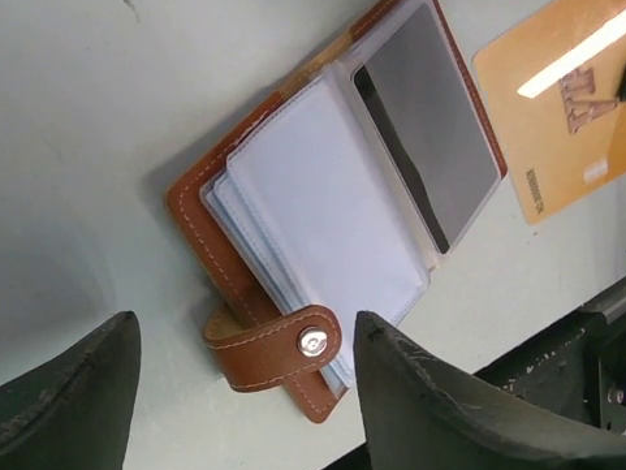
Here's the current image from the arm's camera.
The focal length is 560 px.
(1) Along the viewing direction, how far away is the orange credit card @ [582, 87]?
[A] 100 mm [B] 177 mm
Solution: B
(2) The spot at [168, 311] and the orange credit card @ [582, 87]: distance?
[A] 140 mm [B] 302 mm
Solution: A
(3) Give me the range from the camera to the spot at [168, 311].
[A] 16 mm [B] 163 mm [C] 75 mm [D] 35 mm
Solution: B
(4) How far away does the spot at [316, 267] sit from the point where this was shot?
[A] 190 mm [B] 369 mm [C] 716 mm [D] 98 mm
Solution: A
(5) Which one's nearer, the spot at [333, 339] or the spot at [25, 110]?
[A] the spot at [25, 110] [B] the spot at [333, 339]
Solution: A
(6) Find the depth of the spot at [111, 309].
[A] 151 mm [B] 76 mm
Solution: A
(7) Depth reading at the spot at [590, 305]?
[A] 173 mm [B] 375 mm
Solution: B
